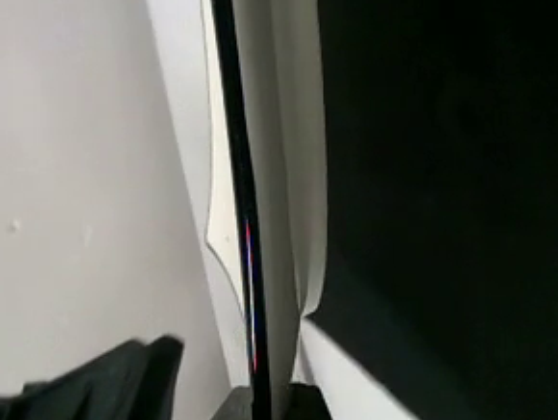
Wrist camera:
point (x=41, y=264) camera distance - 30.5 inches
sensor-to-point (x=539, y=209) distance - 8.1 inches
dist point (x=406, y=157) to point (x=464, y=141) - 1.7 inches
point (x=406, y=157) observed depth - 11.0 inches
nearest to cam (point (x=339, y=301)|point (x=131, y=209)) - point (x=339, y=301)
measured depth of point (x=12, y=197) - 29.9 inches
